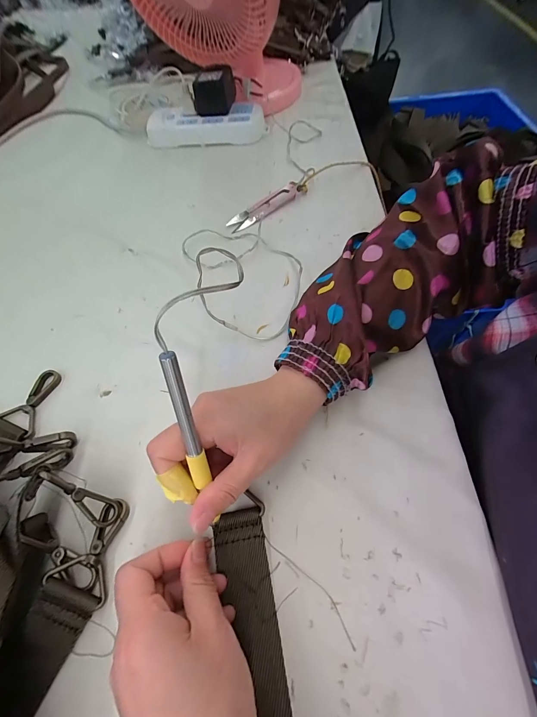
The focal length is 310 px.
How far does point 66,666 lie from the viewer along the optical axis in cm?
19.3

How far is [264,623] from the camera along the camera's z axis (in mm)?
198

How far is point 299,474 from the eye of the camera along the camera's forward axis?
9.51 inches

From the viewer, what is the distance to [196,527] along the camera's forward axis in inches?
7.05

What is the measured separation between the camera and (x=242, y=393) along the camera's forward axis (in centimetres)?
21.3

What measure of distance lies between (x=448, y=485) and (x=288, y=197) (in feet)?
1.213

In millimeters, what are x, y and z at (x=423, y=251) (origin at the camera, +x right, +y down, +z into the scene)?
(121, -84, 241)

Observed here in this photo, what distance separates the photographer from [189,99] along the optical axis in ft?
1.592

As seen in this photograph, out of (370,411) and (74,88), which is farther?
(74,88)

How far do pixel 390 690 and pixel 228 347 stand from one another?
26.6cm

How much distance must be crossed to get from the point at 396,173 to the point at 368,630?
2.881ft

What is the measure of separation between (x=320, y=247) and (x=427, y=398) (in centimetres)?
21.4

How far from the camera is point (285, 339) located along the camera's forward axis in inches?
11.96

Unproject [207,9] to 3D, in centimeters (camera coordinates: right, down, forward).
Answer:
(-8.6, -49.0, 43.3)

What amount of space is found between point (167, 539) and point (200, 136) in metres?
0.562

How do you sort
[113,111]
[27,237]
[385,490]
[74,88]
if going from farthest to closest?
[74,88]
[113,111]
[27,237]
[385,490]

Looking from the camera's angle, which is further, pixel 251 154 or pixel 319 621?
pixel 251 154

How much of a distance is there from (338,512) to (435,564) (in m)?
0.068

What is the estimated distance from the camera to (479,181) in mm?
226

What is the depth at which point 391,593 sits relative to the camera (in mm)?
201

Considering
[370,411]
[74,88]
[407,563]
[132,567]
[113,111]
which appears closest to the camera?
[132,567]

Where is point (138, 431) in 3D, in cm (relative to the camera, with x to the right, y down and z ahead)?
(-11.4, 6.4, 27.0)

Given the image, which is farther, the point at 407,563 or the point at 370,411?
the point at 370,411
